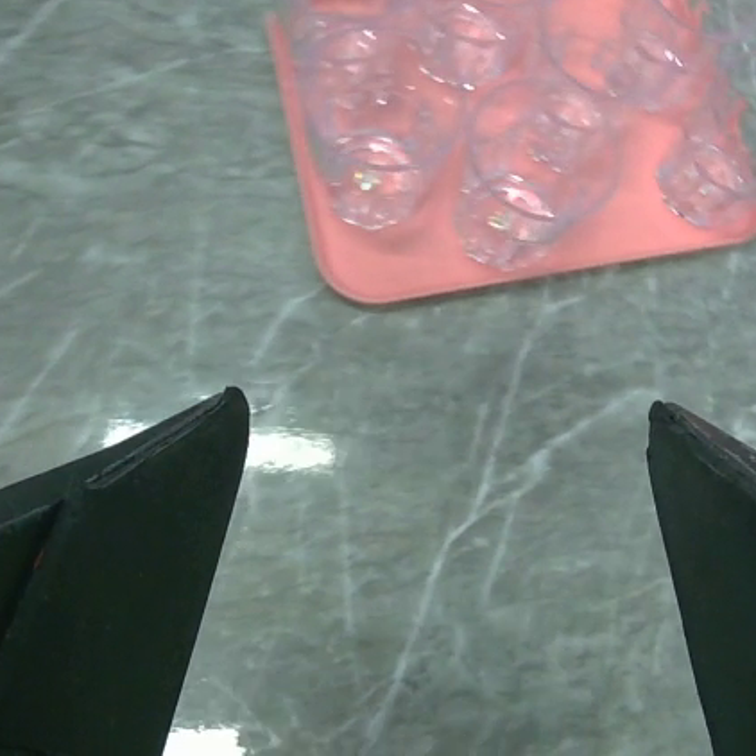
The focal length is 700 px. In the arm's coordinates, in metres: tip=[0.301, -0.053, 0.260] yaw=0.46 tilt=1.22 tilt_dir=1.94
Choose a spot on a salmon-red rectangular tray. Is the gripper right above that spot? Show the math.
Salmon-red rectangular tray: at (407, 262)
Going straight down, the gripper lands at: (357, 507)
Error right in the picture ≈ 0.020 m
Error up in the picture ≈ 0.143 m
Picture right, in the arm's axes = (cos(yaw), sin(yaw)) = (cos(0.46), sin(0.46)) = (0.896, 0.444)
Picture up, in the arm's axes = (-sin(yaw), cos(yaw)) = (-0.444, 0.896)
Move = error right × picture right + error up × picture up = 0.020 × (0.896, 0.444) + 0.143 × (-0.444, 0.896) = (-0.046, 0.137) m
Target = tip + move = (0.301, -0.053) + (-0.046, 0.137) = (0.255, 0.084) m
Distance to move = √((-0.046)² + 0.137²) = 0.145 m
Lined up (within 0.02 m)? 0.145 ≥ 0.02, so no
